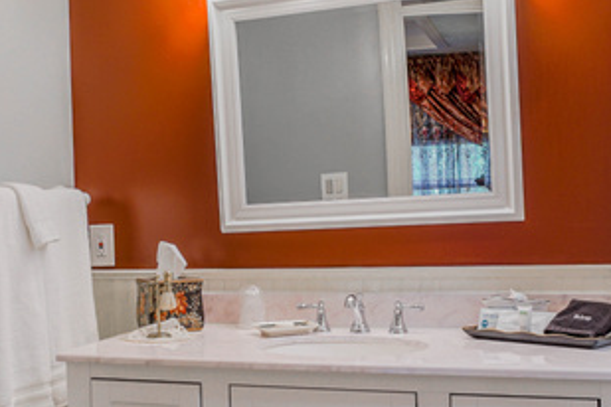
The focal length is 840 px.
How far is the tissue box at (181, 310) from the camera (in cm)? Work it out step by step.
Endpoints: (136, 304), (203, 304)
Real size ≈ 19.4 cm
Size in pixels = 203 - 136 = 67 px
Depth = focal length × real size / size in pixels = 840 × 19.4 / 67 = 243.2 cm
